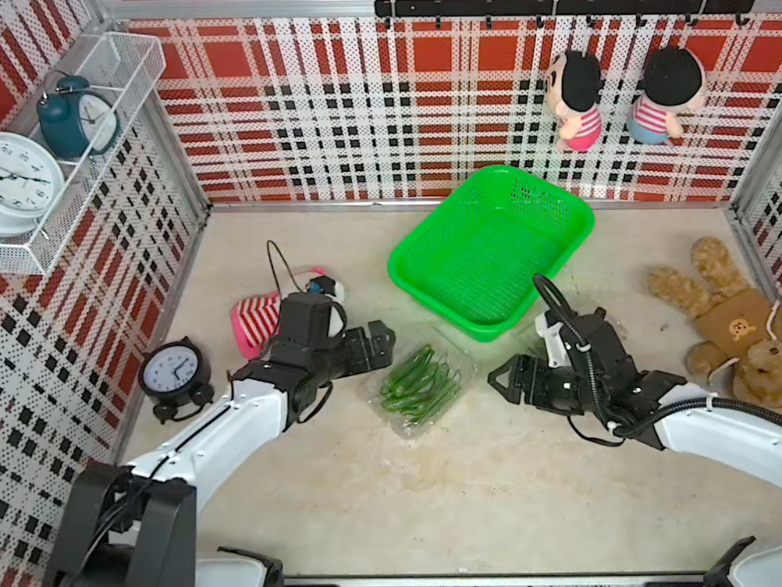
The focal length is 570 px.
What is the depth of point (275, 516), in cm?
84.7
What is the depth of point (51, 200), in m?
0.671
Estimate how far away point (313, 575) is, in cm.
78.8
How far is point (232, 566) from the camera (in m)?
0.595
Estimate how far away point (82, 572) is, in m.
0.422
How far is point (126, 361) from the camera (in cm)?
99.7
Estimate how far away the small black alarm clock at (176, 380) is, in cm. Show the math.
Physical span: about 11.3 cm
Endpoints: (142, 391), (210, 369)
Span in pixels = sqrt((210 - 142)^2 + (391 - 369)^2) = 71 px
Depth = focal length * physical span / span in pixels = 570 * 11.3 / 71 = 90.7 cm
